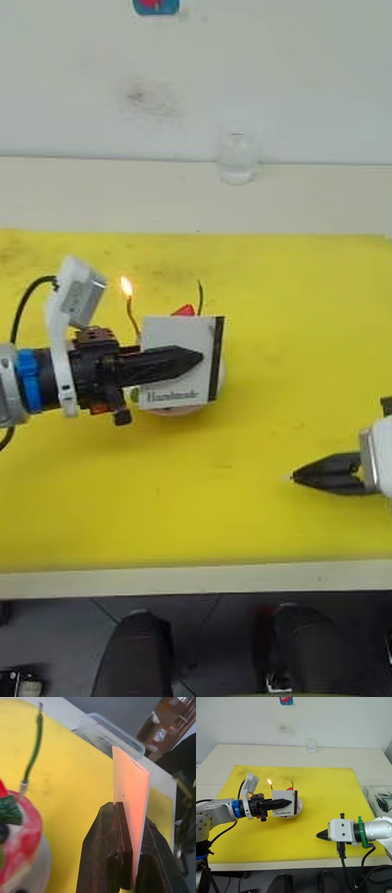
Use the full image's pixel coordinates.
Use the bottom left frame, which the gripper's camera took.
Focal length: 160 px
depth at the spot at pixel <77, 727> = 513 millimeters
the spot at pixel <174, 810> range from camera = 410 millimeters
range to the spot at pixel <84, 748> = 419 millimeters
